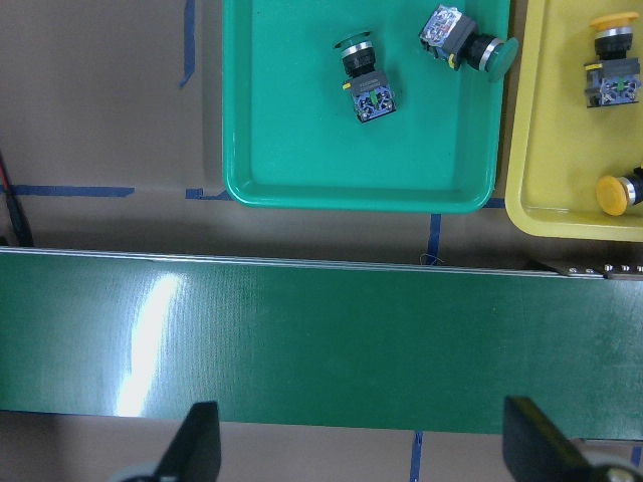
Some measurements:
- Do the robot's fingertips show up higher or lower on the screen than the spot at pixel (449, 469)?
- higher
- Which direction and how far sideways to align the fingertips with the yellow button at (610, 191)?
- right: 25.4 centimetres
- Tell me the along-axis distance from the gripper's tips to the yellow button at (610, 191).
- about 28.5 centimetres
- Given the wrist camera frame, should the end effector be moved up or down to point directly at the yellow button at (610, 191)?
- up
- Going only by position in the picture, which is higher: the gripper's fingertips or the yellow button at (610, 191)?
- the yellow button at (610, 191)
